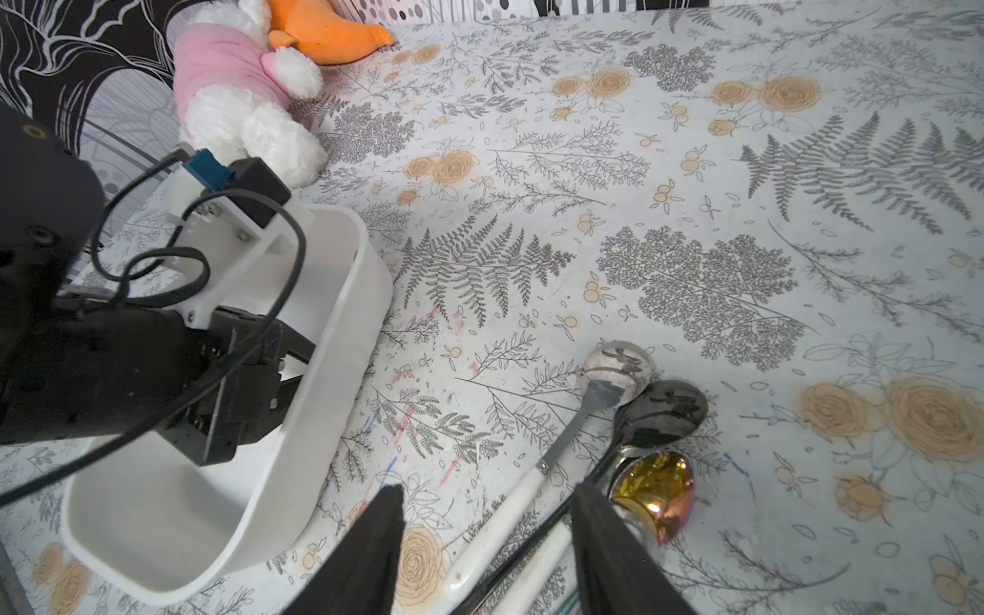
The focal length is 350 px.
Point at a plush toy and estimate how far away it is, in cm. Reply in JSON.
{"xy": [237, 82], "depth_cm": 39.4}
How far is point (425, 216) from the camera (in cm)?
33.0
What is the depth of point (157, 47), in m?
0.526
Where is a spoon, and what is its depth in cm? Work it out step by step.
Location: (620, 368)
Edges: (455, 560), (638, 347)
Apparent size = √((638 − 455)² + (560 − 347)²) = 281 px
Real size ≈ 16.4 cm
Distance from the camera = focal length × real size ÷ apparent size = 350 × 16.4 ÷ 281 = 20.4 cm
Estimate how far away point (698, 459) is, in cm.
19.1
